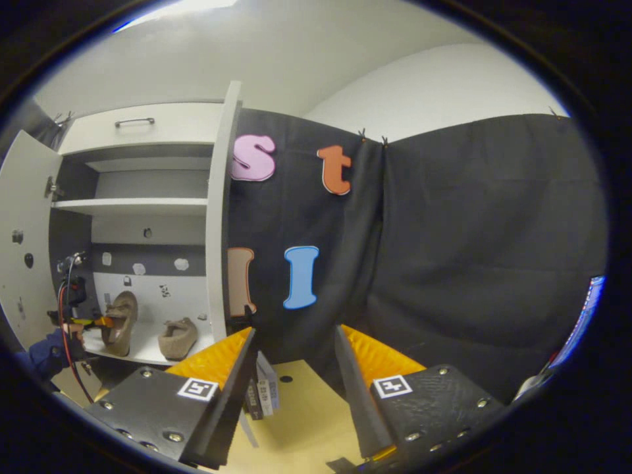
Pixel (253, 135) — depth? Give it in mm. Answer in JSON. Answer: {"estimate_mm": 781}
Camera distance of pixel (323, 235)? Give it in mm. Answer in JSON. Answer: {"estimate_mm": 892}
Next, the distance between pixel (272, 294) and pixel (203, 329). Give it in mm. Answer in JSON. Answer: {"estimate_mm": 319}
